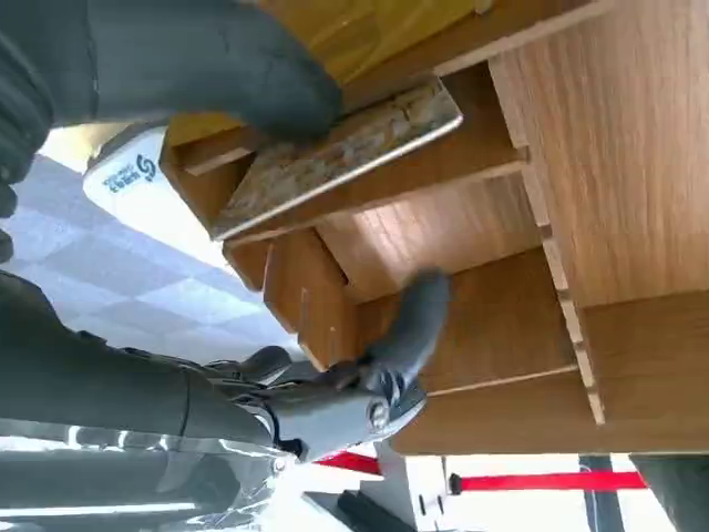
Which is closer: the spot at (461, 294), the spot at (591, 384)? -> spot at (591, 384)
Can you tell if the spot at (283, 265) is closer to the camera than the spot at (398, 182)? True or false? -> False
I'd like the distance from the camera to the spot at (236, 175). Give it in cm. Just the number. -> 16.7
